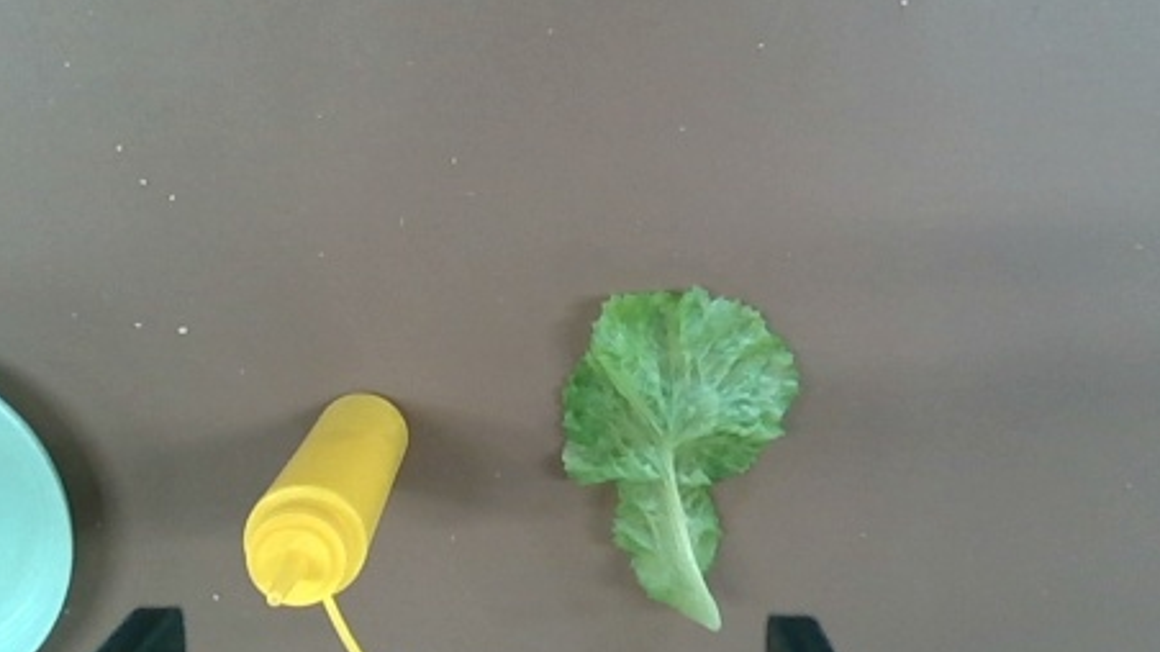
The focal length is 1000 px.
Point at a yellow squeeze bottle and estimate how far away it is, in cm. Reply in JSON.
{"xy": [306, 535], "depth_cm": 36.7}
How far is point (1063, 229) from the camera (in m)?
0.503
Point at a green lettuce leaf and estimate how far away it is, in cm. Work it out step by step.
Pixel: (683, 386)
Opposite edges: (628, 552), (712, 296)
Size in the image = sqrt((712 - 628)^2 + (552 - 296)^2) = 269 px
True size: about 13.9 cm
Depth = focal length * true size / size in the image = 1000 * 13.9 / 269 = 51.7 cm
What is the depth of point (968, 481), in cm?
52.6
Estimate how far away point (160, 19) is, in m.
0.480
